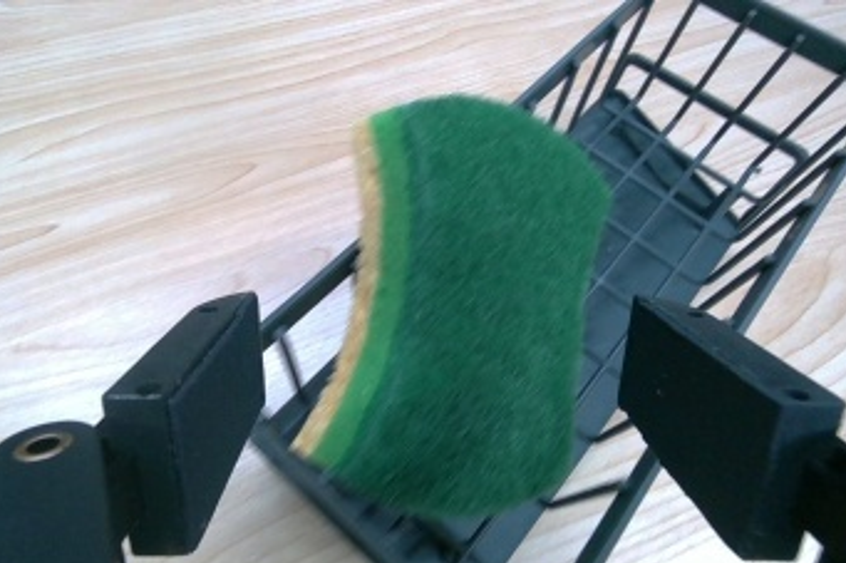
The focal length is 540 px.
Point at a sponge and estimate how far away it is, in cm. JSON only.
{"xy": [437, 430], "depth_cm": 12.1}
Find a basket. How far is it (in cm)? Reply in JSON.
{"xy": [715, 214], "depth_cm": 22.0}
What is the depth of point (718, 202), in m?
0.236
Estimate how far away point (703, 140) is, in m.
0.306
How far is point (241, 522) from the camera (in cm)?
20.2
